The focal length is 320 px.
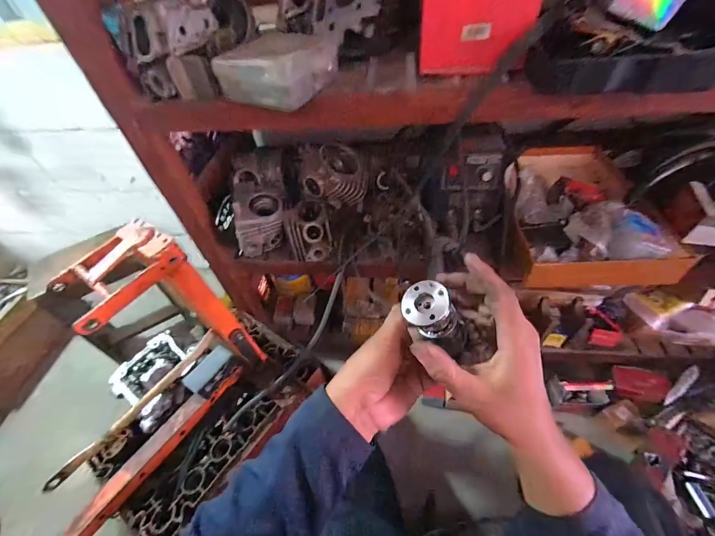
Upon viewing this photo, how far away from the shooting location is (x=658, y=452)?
76.6cm

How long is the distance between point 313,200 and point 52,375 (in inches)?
48.52

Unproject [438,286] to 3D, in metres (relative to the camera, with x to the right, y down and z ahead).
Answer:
(0.070, 0.016, 0.277)

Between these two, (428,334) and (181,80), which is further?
(181,80)

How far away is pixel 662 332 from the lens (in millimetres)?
813

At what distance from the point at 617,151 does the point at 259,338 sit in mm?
1018

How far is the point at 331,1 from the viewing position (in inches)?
18.57

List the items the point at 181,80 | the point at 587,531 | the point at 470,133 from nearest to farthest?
the point at 587,531 → the point at 181,80 → the point at 470,133

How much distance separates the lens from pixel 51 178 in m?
1.277

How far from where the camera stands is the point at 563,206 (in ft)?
2.119

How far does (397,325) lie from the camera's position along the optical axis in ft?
1.018

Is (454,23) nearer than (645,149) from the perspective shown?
Yes

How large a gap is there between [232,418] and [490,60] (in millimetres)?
779

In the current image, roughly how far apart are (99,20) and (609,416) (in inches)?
52.21

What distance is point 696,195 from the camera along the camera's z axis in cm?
56.3

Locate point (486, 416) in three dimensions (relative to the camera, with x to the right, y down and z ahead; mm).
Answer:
(107, 123, 263)

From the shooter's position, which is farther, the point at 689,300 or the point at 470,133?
the point at 689,300

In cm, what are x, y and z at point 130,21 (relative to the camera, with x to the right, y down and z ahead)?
(-30.4, -33.1, 42.5)

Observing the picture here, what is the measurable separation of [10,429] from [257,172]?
1227mm

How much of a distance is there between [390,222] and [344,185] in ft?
0.489

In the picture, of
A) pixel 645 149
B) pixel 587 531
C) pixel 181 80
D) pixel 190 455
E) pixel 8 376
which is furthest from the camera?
pixel 8 376

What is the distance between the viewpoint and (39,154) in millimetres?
1198

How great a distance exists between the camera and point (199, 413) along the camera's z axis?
664 millimetres
